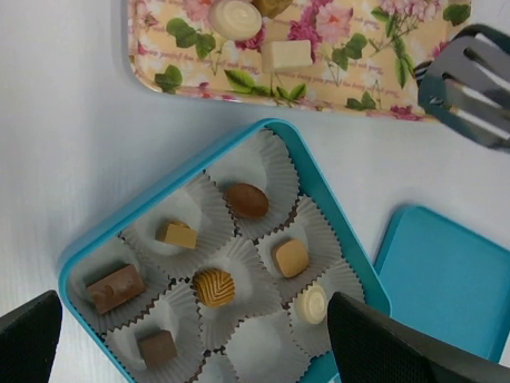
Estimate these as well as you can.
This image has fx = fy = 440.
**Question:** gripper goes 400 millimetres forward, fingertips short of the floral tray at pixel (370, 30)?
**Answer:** No

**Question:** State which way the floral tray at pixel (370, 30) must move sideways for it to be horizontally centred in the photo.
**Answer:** left

